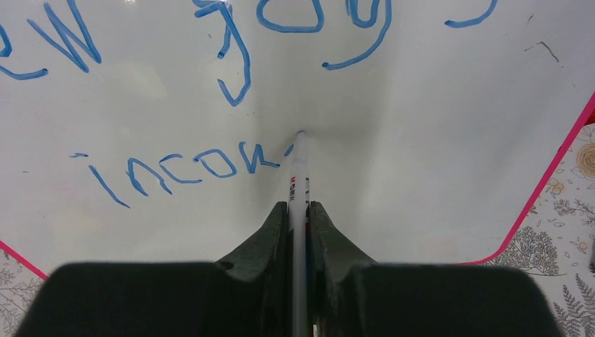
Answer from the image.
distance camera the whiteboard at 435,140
about 19.0 cm
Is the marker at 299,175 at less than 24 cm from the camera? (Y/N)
Y
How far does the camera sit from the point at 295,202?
about 13.3 cm
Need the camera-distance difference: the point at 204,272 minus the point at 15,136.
about -13.9 cm
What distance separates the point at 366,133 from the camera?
about 18.5 cm
